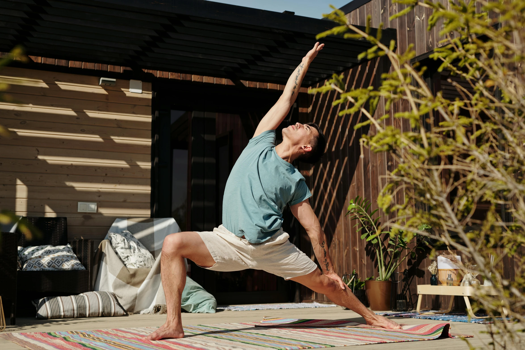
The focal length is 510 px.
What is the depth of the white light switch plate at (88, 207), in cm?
554.7
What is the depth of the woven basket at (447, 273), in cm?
444.1
